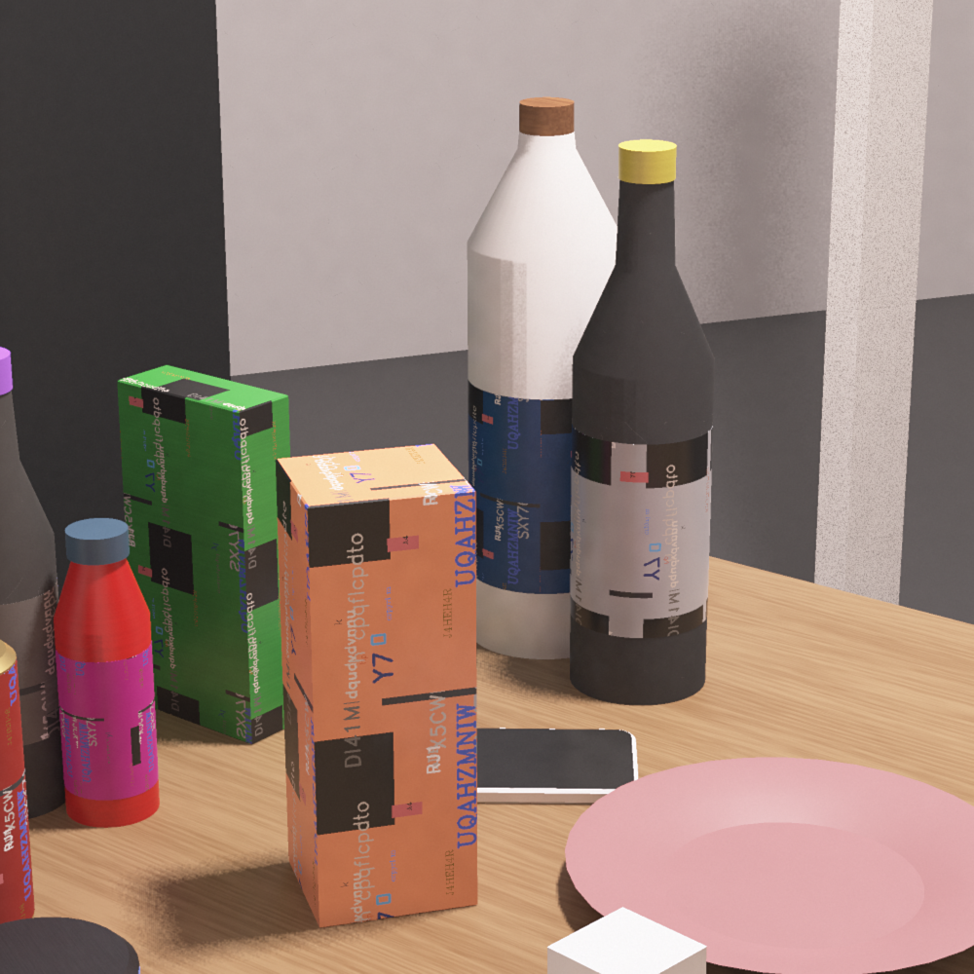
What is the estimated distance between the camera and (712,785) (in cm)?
121.0

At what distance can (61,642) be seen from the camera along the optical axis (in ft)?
3.85

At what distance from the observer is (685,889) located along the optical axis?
44.44 inches

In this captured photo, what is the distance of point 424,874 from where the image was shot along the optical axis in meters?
1.11

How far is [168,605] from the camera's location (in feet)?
4.26

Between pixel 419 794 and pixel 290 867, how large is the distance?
98 millimetres

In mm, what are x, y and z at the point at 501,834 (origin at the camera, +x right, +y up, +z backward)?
(7, -169, -1190)

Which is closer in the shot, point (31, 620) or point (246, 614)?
point (31, 620)

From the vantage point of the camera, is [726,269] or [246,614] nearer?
[246,614]

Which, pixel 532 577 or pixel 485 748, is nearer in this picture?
pixel 485 748

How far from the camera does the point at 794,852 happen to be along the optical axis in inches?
45.78

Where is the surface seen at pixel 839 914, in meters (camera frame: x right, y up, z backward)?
(0.160, -0.194, -1.107)

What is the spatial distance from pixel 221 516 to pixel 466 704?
224mm

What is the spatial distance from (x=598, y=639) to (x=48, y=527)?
1.034 feet

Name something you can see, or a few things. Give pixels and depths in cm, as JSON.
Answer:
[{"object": "box", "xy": [207, 543], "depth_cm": 126.5}]

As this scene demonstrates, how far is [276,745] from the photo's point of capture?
1.28 m

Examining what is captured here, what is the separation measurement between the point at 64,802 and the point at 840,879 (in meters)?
0.39

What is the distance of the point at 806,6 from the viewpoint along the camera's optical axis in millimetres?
4461
